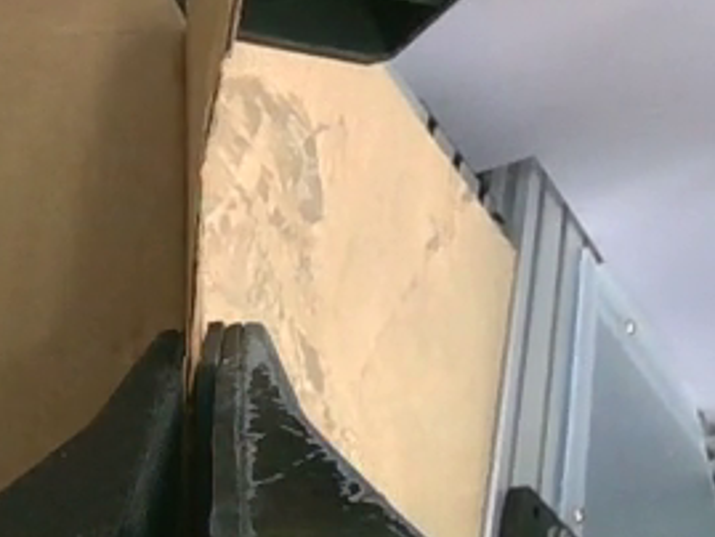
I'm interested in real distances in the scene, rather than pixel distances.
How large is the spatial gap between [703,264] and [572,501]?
18.7cm

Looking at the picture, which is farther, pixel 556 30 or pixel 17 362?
pixel 556 30

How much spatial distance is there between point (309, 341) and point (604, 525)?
27.1cm

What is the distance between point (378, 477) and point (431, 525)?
0.146 ft

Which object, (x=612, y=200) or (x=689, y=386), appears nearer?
(x=612, y=200)

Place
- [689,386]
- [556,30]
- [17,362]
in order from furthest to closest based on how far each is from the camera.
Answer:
[689,386]
[556,30]
[17,362]

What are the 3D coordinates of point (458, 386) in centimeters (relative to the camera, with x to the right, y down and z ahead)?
(4.7, 5.6, 56.4)

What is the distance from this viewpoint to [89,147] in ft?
0.563

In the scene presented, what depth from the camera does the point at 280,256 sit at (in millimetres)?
459

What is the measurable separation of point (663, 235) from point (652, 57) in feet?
0.477

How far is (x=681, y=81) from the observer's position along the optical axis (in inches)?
23.99

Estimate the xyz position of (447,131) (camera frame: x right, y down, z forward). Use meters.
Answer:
(0.052, -0.081, 0.673)

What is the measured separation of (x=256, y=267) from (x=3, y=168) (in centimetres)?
27.4

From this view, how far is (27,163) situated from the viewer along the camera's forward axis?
171 millimetres

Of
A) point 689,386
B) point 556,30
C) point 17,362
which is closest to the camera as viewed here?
point 17,362

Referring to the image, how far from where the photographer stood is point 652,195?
2.247 ft

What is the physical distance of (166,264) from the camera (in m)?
0.168

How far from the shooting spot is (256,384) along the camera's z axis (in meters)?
0.121

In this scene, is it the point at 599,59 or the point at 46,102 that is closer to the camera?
the point at 46,102

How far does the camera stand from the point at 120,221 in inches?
6.69

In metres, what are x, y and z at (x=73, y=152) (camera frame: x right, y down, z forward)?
(-0.044, -0.018, 0.172)

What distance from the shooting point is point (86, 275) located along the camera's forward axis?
0.554ft

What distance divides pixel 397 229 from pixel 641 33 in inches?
6.66
